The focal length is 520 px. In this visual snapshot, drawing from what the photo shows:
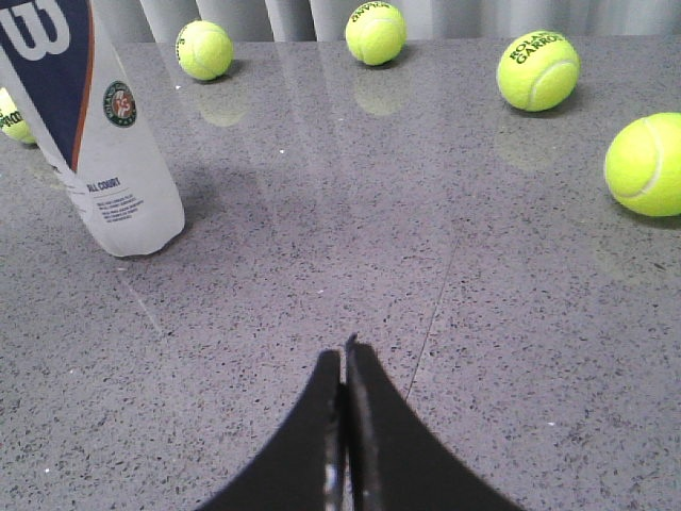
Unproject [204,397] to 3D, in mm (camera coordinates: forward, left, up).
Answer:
(307, 77, -90)

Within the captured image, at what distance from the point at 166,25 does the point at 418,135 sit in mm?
503

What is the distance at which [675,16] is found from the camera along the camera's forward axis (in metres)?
0.549

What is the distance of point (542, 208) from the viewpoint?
14.91 inches

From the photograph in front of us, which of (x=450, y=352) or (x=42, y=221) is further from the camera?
(x=42, y=221)

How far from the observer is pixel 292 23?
28.18 inches

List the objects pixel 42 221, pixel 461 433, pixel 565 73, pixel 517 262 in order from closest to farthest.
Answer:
pixel 461 433
pixel 517 262
pixel 565 73
pixel 42 221

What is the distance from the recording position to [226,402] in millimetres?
302

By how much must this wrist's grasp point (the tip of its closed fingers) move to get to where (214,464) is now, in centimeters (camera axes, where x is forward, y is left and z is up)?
(15.9, 6.7, -8.4)

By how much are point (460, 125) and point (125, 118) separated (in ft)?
0.937

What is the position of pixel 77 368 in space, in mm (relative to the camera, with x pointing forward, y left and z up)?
(340, 167, -81)

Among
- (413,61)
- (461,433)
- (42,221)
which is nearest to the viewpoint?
(461,433)

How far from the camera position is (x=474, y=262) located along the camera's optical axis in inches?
13.80

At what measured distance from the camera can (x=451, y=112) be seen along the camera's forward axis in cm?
50.0

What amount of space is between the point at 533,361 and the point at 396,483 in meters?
0.247

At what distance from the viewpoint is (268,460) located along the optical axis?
7.3 centimetres

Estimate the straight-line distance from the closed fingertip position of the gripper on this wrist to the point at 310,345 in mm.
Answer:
208

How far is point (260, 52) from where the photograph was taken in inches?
27.28

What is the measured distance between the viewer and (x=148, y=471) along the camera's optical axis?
0.279m

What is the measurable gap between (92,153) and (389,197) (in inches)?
8.51

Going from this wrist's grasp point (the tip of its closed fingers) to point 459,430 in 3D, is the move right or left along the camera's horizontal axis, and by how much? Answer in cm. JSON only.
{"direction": "right", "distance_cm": 5.9}

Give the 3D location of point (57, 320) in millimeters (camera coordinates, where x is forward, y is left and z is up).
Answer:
(376, 199, -55)

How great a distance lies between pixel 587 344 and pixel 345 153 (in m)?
0.266

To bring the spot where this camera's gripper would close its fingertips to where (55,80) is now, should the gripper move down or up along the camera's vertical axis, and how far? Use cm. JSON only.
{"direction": "up", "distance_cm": 12.8}

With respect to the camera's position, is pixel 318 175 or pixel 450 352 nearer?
pixel 450 352

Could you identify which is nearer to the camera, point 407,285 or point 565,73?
point 407,285

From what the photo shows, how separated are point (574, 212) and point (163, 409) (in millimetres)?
299
